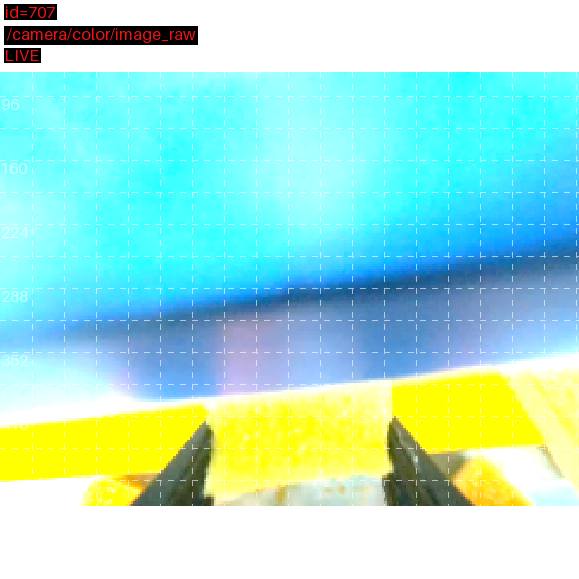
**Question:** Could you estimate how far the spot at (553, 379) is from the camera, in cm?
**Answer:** That's 10.4 centimeters.

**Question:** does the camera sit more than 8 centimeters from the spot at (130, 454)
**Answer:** Yes

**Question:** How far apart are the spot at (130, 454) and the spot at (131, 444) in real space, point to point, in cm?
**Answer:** Roughly 0.5 centimeters.

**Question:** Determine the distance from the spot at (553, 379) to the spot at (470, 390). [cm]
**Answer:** Roughly 3.1 centimeters in a straight line.

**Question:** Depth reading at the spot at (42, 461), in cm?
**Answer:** Around 14.3 centimeters.

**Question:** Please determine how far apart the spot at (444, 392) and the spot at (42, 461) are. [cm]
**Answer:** Around 22.8 centimeters, point to point.

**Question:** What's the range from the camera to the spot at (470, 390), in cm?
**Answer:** It's 12.4 centimeters away.

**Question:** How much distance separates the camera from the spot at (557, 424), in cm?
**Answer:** I'd say 10.3 centimeters.

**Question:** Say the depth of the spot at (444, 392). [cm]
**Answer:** Somewhere near 12.6 centimeters.

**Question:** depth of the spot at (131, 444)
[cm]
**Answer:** Maybe 13.9 centimeters.

